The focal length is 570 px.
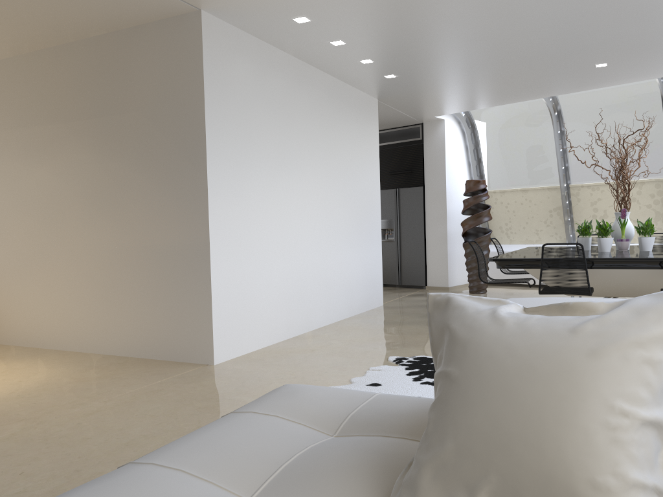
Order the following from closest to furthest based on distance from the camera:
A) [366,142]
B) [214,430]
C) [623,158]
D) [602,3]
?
1. [214,430]
2. [602,3]
3. [623,158]
4. [366,142]

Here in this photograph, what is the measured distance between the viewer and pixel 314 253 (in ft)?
20.7

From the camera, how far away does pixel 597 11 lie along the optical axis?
494cm

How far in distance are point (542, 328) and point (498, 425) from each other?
0.70 ft

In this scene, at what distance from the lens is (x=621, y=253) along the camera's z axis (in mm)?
5907

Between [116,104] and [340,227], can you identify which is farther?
[340,227]

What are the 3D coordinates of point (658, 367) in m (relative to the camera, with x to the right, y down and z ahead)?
(0.58, 0.21, 1.01)

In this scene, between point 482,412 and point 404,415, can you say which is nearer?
point 482,412

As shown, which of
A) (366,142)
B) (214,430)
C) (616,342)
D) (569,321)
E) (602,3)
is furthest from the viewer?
(366,142)

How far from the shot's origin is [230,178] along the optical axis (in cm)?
496

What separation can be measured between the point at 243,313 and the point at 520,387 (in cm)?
422

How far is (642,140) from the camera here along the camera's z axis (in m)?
8.73

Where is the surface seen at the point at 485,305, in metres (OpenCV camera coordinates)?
(0.36, 0.13, 1.33)

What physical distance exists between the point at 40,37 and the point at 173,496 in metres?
5.11

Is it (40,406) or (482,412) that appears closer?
(482,412)

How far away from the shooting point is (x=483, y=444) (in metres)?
1.05

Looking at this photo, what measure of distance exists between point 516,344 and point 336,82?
6.15 metres

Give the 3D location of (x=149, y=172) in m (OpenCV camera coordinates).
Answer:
(-1.58, -0.66, 4.96)

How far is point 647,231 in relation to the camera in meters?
6.17

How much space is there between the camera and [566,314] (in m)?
1.21

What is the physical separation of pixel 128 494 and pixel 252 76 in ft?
14.9

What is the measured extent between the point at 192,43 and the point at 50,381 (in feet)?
9.46

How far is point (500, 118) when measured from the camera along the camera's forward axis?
32.5 ft
